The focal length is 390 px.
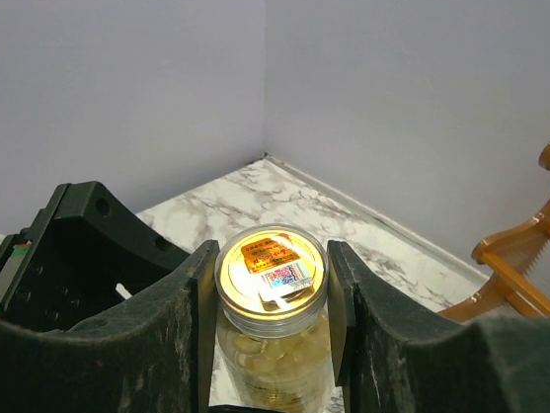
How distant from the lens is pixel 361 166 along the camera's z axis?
30.62 inches

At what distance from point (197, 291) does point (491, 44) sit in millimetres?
576

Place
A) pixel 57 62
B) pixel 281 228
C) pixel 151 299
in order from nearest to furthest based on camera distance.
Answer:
pixel 151 299, pixel 281 228, pixel 57 62

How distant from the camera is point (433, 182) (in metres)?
0.671

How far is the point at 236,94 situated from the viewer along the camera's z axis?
843 mm

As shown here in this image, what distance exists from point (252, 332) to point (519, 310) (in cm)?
60.5

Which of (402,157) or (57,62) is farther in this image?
(402,157)

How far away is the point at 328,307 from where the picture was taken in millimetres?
141

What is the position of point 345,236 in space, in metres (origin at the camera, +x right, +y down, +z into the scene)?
(0.131, 0.056, 0.722)

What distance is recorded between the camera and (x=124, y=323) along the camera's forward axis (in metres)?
0.076

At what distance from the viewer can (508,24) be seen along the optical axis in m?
0.492

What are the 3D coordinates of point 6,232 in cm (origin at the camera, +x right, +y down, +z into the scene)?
(-43.1, 4.2, 64.0)

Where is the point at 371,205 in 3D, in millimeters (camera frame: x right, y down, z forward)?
(201, -3, 798)

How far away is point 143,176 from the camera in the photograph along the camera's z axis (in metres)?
0.773

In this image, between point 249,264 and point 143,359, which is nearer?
point 143,359

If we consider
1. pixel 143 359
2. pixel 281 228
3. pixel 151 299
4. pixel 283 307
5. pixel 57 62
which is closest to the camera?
pixel 143 359

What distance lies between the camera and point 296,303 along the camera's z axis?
12.4 cm

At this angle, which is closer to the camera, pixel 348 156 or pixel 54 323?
pixel 54 323

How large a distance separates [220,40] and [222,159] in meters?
0.263

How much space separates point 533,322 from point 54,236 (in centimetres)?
15.7

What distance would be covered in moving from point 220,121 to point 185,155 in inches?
4.26

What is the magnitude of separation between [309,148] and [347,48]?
0.241 metres

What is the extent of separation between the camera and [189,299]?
9.8 cm
